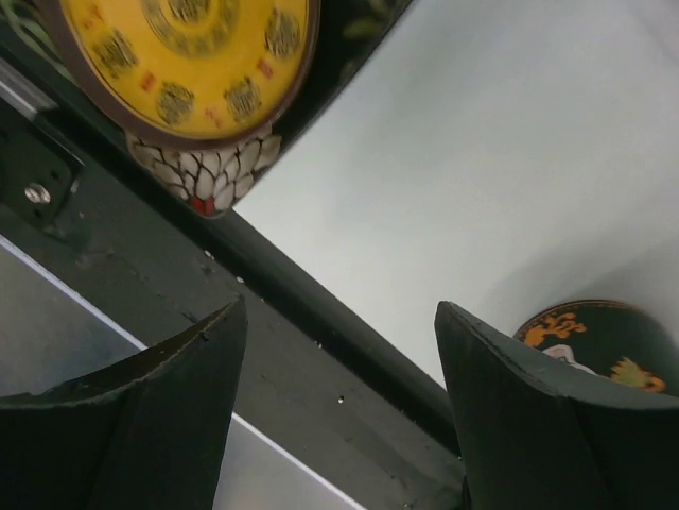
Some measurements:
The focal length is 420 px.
- What's the depth to pixel (327, 290)?
- 290 millimetres
- What's the distance from my viewpoint to pixel (528, 103)?
- 209 millimetres
- Let me know the depth of pixel (61, 375).
- 397 millimetres
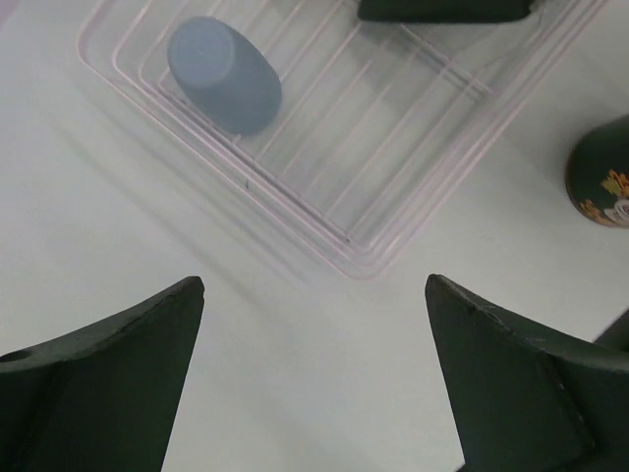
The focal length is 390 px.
- What's the depth to pixel (483, 226)?
- 373 millimetres
- What's the distance from my viewpoint to pixel (86, 376)?
- 74 millimetres
- Let me know the depth of pixel (504, 113).
- 368 millimetres
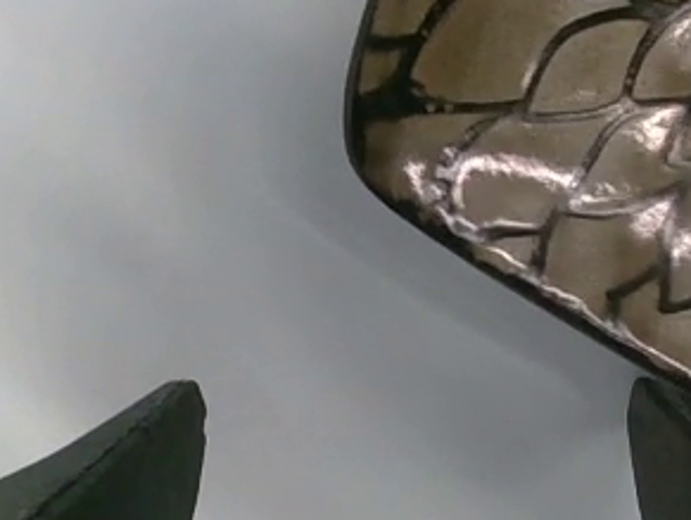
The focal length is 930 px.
- What's the depth to pixel (89, 110)?
- 162 millimetres
- What's the distance from my viewpoint to pixel (46, 127)?
- 167 millimetres
- Let me know the depth of pixel (24, 331).
- 190 millimetres
